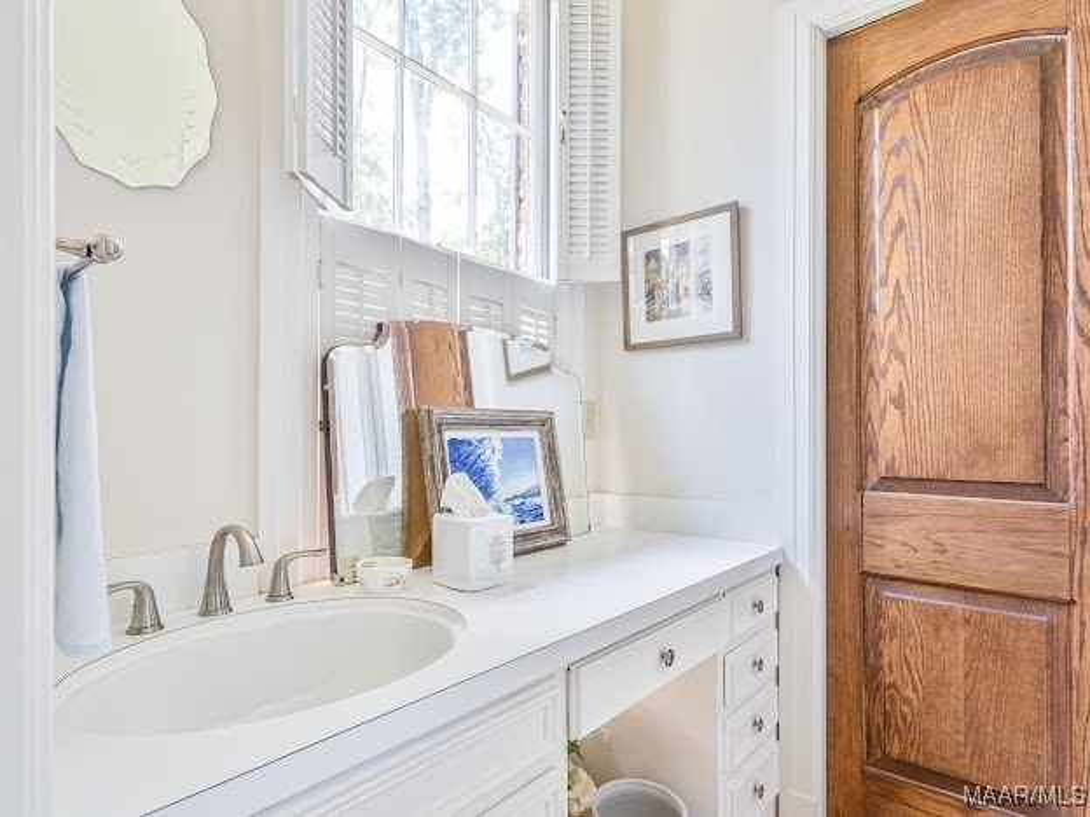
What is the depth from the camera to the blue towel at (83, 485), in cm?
56.5
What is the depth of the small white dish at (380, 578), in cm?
120.8
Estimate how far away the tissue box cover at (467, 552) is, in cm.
126.9
